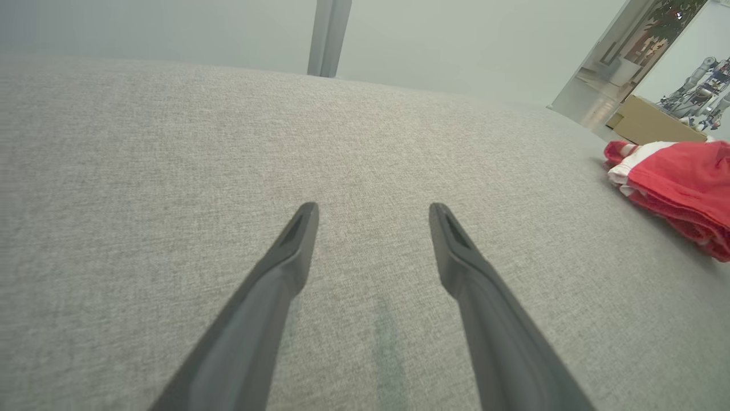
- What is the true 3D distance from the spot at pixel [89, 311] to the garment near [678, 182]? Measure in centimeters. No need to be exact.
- 49 centimeters
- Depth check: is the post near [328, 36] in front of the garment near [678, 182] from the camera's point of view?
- no
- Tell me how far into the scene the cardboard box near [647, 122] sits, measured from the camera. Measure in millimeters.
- 1990 millimeters
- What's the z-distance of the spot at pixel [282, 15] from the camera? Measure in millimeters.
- 522 millimeters
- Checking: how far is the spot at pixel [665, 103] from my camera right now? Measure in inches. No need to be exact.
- 94 inches
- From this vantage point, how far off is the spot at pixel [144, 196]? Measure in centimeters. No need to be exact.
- 14 centimeters
